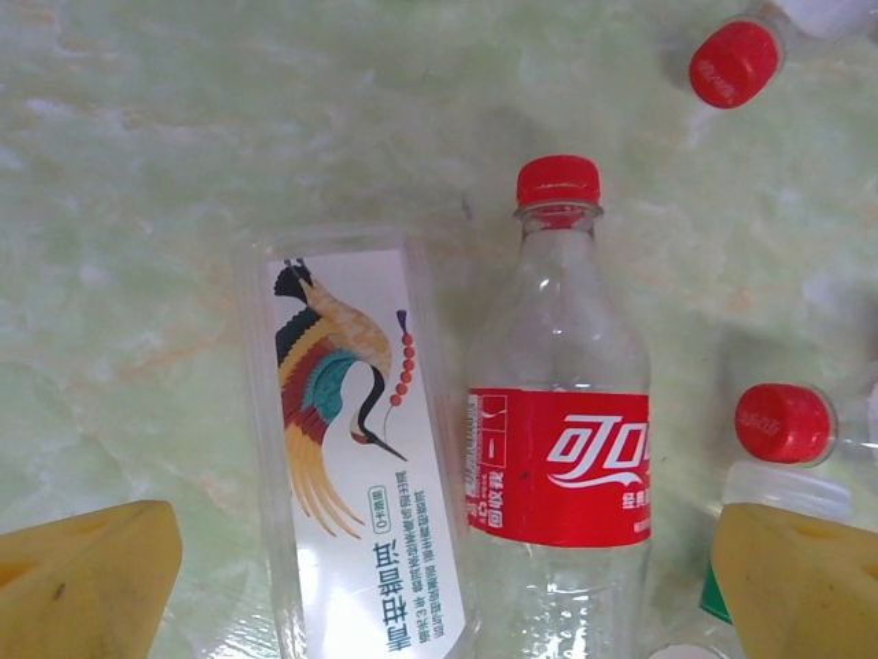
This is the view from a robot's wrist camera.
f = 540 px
Prompt: Name the side of the red cap at (736, 62) where the red-and-white bottle at (559, 363) is, right or left.
Response: left

Prompt: Suppose the red cap at (736, 62) was accidentally set down in the red-and-white bottle at (559, 363)'s spot. To return it, should it go left or right in this view?
Response: right

